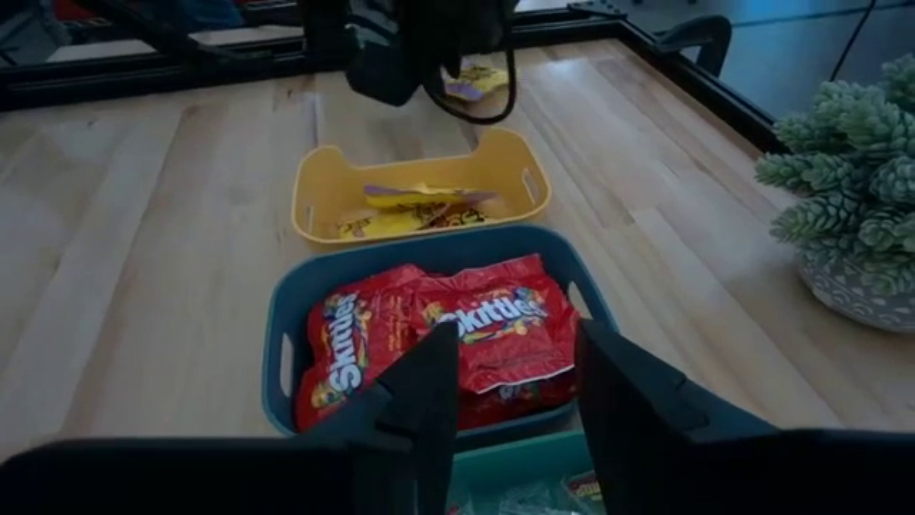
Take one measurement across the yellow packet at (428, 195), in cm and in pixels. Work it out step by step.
Actual size ~ 9.5 cm
Endpoints: (365, 197), (495, 193)
Size in the image = sqrt((495 - 365)**2 + (197 - 193)**2) = 130 px
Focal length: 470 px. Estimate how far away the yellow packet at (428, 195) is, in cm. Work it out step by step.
Depth = focal length * actual size / size in the image = 470 * 9.5 / 130 = 34.3 cm
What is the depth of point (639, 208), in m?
0.36
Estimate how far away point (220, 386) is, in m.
0.26
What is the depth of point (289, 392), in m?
0.21
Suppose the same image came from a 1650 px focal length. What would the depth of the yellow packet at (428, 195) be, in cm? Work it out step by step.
Depth = focal length * actual size / size in the image = 1650 * 9.5 / 130 = 120.6 cm
